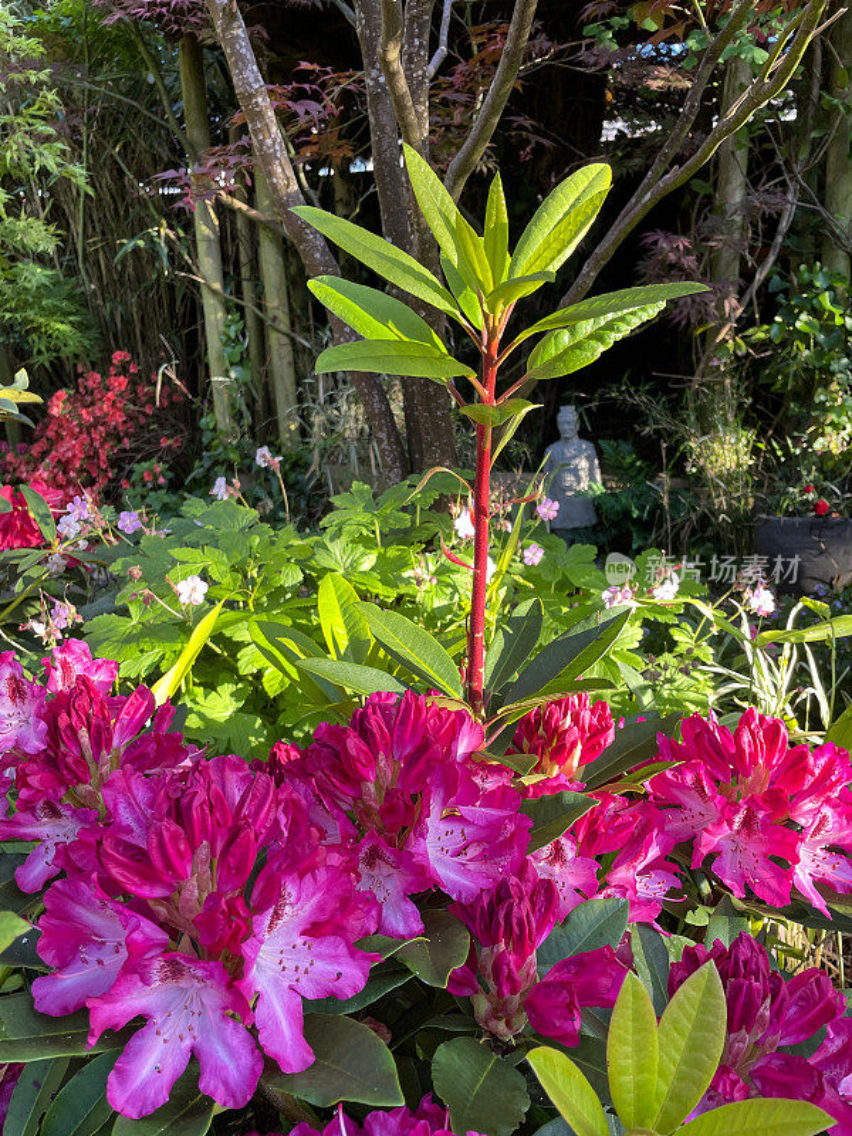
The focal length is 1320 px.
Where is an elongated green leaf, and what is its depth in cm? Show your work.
Position in the image: (611, 306)
Edge pixels: (516, 338), (703, 284)
Size in pixels = √((703 − 516)² + (338 − 284)²) = 195 px
Actual size ≈ 10.6 cm
Depth = focal length × actual size ÷ size in pixels = 1320 × 10.6 ÷ 195 = 71.8 cm
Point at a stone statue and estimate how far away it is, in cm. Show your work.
Position in the image: (571, 474)
Edge pixels: (567, 406), (575, 527)
Size in pixels = √((575 − 567)² + (527 − 406)²) = 121 px
Actual size ≈ 40.1 cm
Depth = focal length × actual size ÷ size in pixels = 1320 × 40.1 ÷ 121 = 437.5 cm
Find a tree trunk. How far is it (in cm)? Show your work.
Position in the image: (205, 232)
Edge pixels: (188, 36), (227, 433)
Size in pixels = √((227 − 188)² + (433 − 36)²) = 399 px
Actual size ≈ 131.7 cm
Depth = focal length × actual size ÷ size in pixels = 1320 × 131.7 ÷ 399 = 435.7 cm
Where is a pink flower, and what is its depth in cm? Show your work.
Position in the image: (176, 1034)
Edge pixels: (104, 994), (257, 1079)
Size in pixels = √((257 − 104)² + (1079 − 994)²) = 175 px
Actual size ≈ 8.0 cm
Depth = focal length × actual size ÷ size in pixels = 1320 × 8.0 ÷ 175 = 60.3 cm
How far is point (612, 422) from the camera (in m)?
5.19
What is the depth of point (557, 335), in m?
0.76
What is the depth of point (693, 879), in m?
0.84
